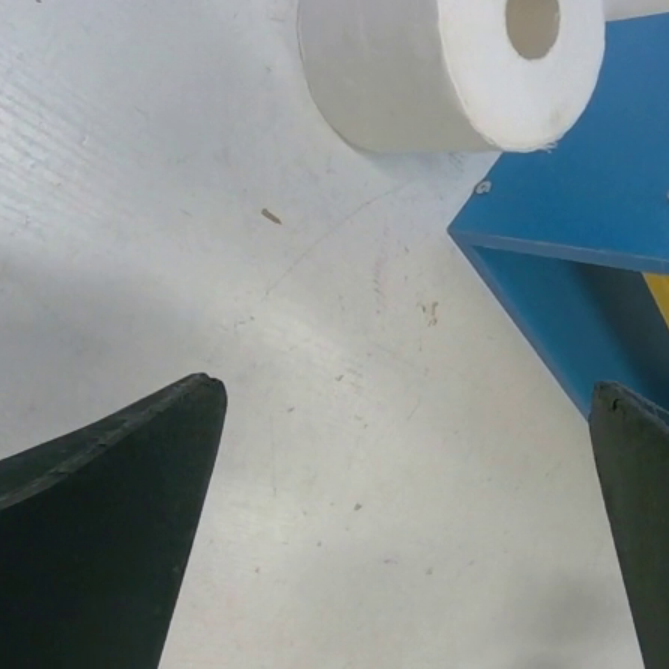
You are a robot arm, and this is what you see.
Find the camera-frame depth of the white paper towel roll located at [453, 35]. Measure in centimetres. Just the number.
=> 24.9
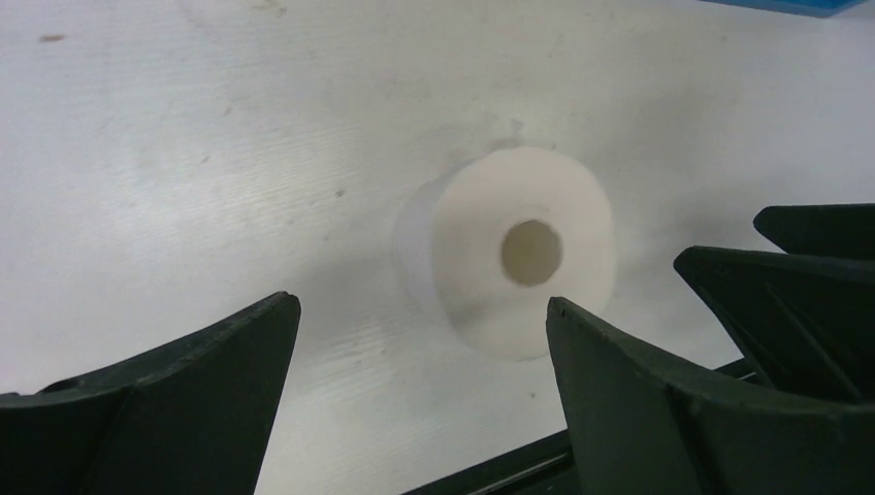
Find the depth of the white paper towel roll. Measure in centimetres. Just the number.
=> 22.7
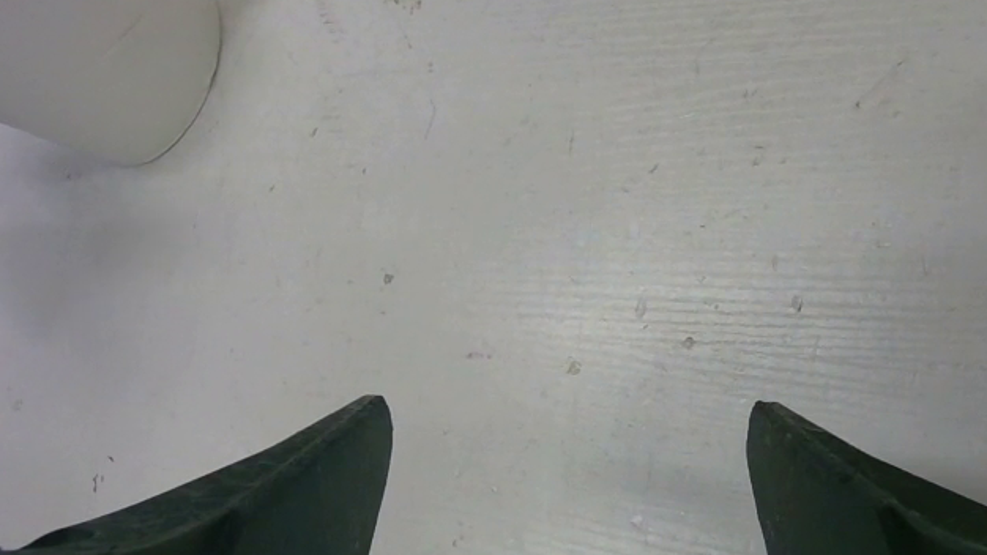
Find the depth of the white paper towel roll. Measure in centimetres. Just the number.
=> 28.6
